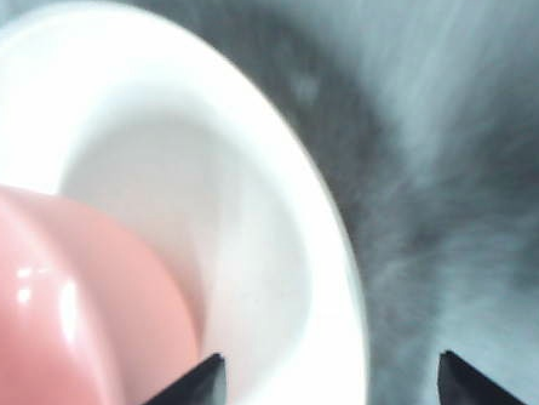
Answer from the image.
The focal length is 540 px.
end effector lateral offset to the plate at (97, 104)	Left 79 mm.
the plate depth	186 mm.
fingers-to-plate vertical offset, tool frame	Up 48 mm.
